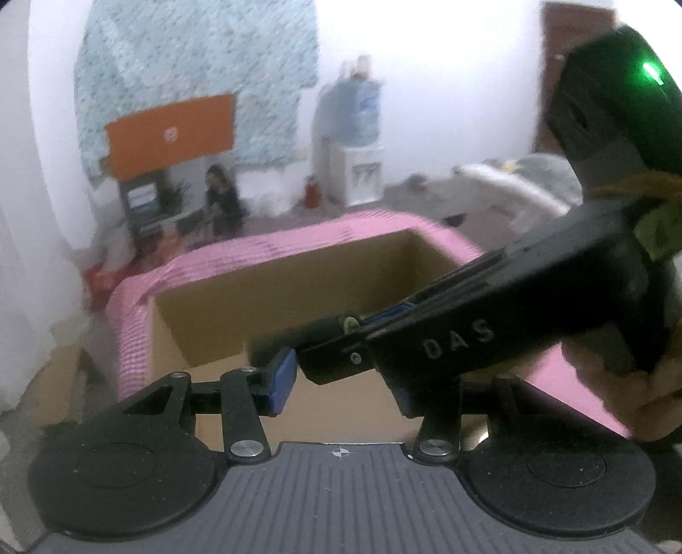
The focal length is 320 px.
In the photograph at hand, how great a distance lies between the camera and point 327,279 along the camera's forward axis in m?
0.35

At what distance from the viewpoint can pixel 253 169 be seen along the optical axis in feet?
5.27

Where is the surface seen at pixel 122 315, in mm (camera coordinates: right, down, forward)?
(-332, 48, 394)

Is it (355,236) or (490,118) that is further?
(490,118)

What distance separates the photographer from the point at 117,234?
1.21 m

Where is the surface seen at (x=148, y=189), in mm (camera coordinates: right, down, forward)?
(-631, -301, 866)

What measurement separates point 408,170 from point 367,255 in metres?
1.84

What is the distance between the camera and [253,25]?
1161 mm

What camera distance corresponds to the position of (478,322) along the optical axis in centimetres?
7.0

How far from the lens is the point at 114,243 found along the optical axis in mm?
1196

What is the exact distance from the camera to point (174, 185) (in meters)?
0.92

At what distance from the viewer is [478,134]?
208.6cm

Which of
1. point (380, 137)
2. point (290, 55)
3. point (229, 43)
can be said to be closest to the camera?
point (229, 43)

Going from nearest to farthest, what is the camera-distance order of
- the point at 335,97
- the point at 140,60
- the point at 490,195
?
the point at 490,195
the point at 140,60
the point at 335,97

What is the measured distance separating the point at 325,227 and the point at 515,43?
2593mm

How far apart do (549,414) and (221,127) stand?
42.95 inches

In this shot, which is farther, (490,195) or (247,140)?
(247,140)

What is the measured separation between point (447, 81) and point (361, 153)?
0.90m

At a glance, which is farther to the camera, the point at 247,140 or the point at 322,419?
the point at 247,140

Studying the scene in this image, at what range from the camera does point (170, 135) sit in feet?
2.67

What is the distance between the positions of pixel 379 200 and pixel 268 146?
27.89 inches

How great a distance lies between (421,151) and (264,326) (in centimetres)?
196.3

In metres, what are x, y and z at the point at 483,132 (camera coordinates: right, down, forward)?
(1.065, -1.149, 2.093)
